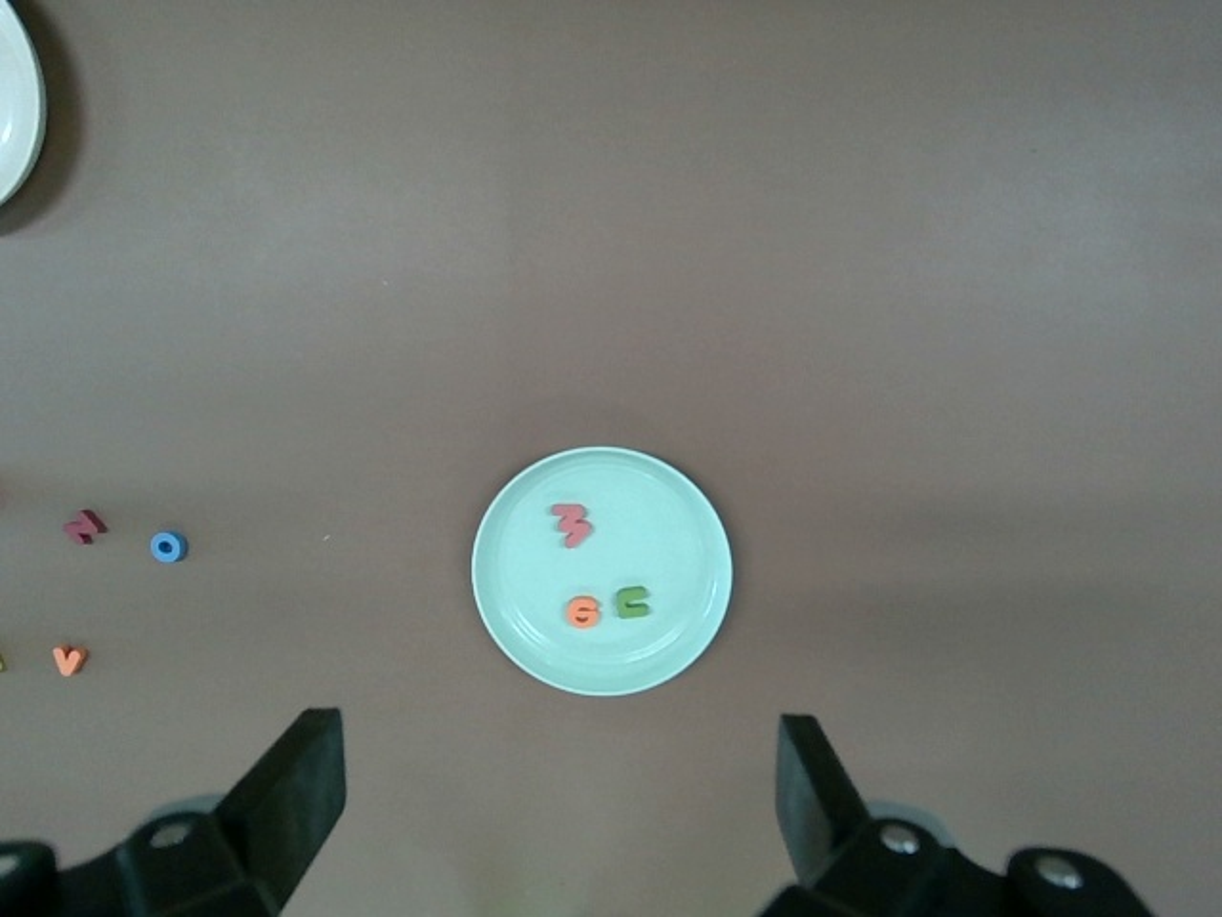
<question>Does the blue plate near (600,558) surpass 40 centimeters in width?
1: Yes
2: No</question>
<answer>2</answer>
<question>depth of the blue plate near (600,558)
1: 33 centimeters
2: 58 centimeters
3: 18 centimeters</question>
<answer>2</answer>
